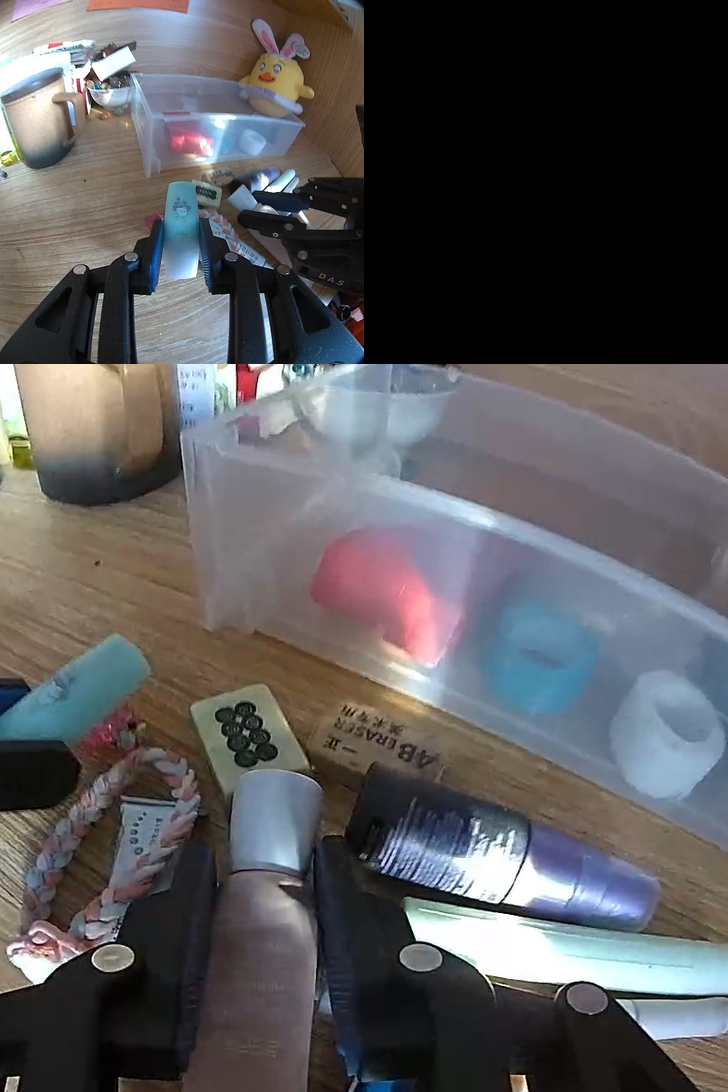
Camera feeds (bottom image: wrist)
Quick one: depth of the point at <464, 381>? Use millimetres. approx. 226 millimetres
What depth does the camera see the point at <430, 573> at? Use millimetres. approx. 143 millimetres
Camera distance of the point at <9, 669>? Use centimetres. approx. 17.2 centimetres
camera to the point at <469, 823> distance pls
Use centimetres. approx. 12.7 centimetres
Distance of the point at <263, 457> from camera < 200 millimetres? yes
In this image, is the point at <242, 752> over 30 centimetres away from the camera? no
